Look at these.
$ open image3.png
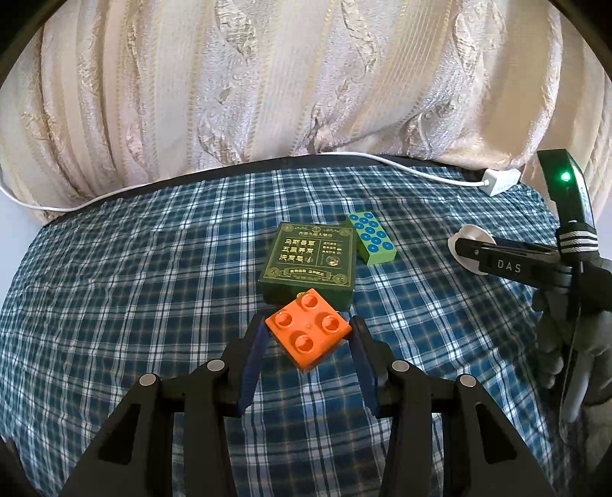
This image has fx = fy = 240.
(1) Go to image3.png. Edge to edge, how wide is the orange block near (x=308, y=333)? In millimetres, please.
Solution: 30
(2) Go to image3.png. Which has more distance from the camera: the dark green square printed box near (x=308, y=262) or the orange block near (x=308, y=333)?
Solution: dark green square printed box
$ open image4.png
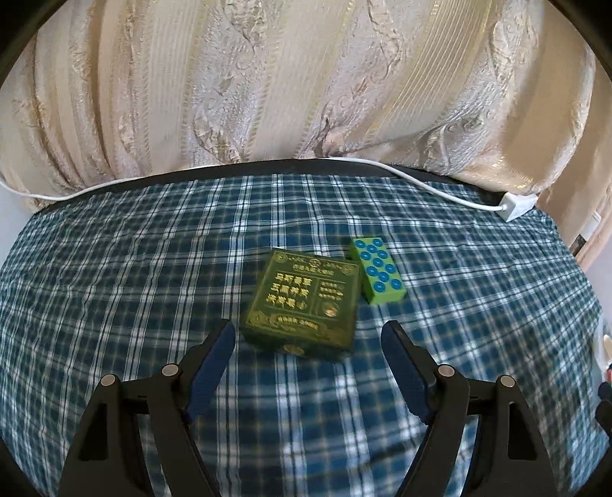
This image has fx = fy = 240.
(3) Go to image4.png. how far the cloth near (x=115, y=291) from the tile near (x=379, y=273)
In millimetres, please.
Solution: 234
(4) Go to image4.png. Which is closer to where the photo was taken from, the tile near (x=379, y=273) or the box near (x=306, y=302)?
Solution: box
